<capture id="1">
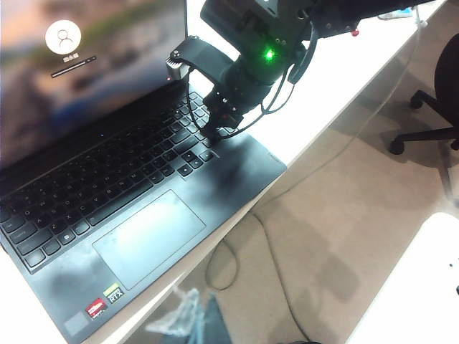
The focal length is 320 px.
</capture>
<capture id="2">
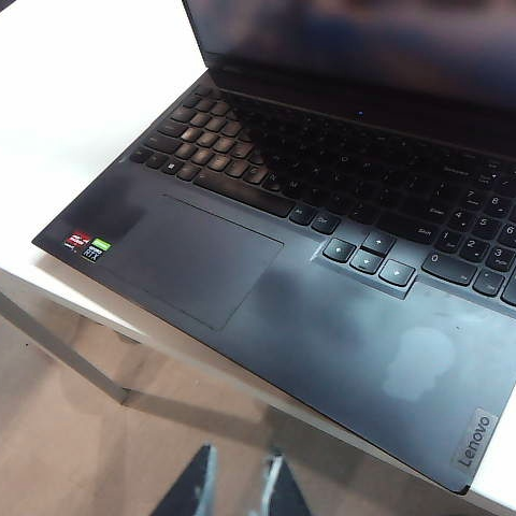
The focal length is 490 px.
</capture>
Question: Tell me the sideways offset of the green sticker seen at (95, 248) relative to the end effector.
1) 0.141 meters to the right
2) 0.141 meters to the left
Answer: 2) 0.141 meters to the left

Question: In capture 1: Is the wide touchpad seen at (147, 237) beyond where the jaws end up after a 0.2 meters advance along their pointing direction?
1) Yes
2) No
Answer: 1) Yes

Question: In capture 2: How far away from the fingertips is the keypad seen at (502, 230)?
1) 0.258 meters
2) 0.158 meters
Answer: 1) 0.258 meters

